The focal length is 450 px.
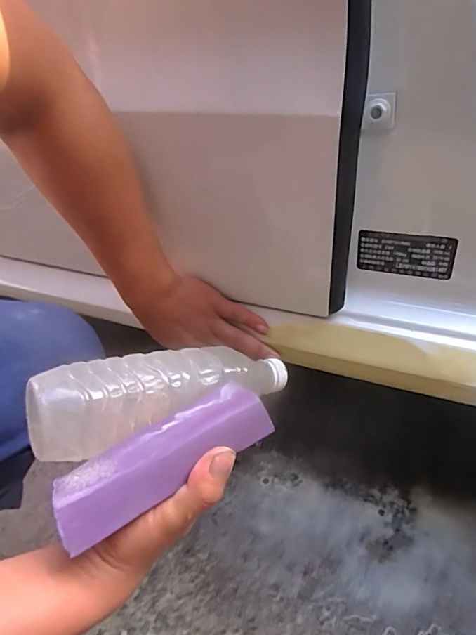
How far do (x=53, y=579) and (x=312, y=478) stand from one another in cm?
43.9

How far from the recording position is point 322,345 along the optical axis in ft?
1.526

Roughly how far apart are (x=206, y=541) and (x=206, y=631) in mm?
101

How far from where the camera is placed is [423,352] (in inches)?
16.74

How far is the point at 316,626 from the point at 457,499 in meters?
0.250

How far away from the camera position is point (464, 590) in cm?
50.6

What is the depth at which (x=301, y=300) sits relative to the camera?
47.0 centimetres

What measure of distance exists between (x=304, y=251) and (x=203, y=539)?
15.34 inches

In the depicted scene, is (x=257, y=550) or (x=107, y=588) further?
(x=257, y=550)

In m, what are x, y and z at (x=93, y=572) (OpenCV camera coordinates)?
(-0.088, 0.155, 0.271)

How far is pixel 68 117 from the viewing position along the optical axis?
319 mm

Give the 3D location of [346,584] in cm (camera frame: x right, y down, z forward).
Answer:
(12.6, 31.1, 51.9)

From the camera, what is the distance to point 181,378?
0.347 meters

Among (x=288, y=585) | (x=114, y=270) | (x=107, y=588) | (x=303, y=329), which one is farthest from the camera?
(x=288, y=585)

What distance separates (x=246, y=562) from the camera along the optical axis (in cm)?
55.1

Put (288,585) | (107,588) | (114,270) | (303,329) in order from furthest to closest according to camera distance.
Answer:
(288,585)
(303,329)
(114,270)
(107,588)

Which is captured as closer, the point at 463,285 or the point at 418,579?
the point at 463,285

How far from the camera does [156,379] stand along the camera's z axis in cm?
33.5

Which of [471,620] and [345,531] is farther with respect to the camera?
[345,531]

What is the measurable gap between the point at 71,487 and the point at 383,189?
0.499 m

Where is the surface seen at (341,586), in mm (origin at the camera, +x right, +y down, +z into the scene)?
(120, 313, 517)

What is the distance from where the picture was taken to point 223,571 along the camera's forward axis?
1.782 feet

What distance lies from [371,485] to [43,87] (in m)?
0.594
